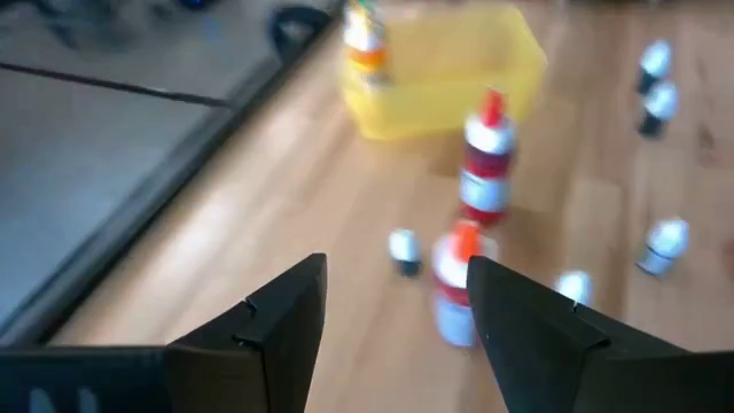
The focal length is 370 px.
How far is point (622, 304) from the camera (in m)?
0.253
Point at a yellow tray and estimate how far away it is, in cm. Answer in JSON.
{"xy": [462, 49], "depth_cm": 44.0}
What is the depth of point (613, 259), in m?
0.274
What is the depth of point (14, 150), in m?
2.173
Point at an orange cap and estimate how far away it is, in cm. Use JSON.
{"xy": [465, 247], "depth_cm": 18.4}
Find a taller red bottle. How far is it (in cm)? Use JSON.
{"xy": [487, 130], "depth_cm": 24.5}
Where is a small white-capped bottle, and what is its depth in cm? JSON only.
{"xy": [666, 248], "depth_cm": 24.0}
